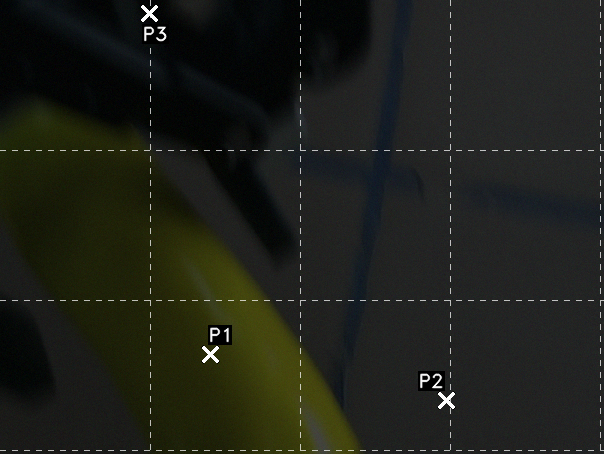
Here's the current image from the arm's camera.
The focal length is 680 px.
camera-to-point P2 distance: 13.3 in.
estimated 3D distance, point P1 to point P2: 9.5 in.
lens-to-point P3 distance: 4.2 in.
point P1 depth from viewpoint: 4.7 in.
